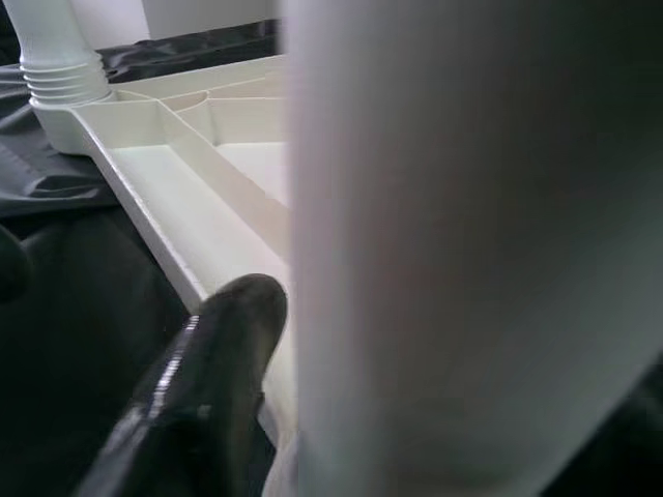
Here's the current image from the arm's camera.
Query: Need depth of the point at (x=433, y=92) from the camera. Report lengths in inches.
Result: 2.1 inches
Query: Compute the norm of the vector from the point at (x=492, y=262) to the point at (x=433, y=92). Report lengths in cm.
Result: 2.6 centimeters
